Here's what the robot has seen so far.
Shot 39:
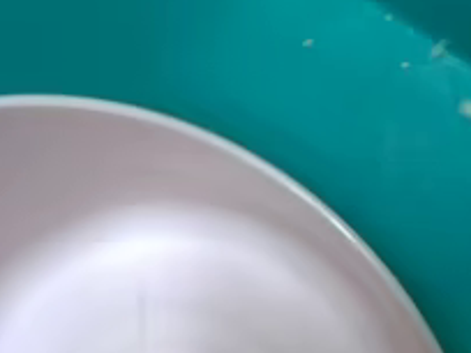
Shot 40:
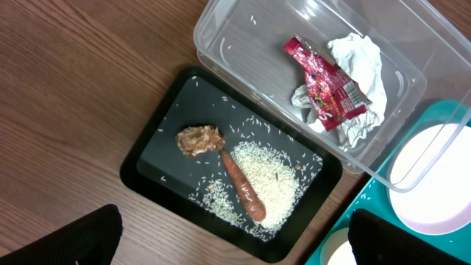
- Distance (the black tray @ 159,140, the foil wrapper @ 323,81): 245 mm.
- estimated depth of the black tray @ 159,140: 348 mm.
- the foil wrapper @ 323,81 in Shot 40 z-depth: 323 mm.
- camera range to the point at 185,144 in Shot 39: 117 mm.
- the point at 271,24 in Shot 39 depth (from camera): 148 mm.
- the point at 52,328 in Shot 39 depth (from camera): 138 mm.
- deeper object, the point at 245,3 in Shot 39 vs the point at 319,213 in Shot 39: The point at 245,3 in Shot 39.
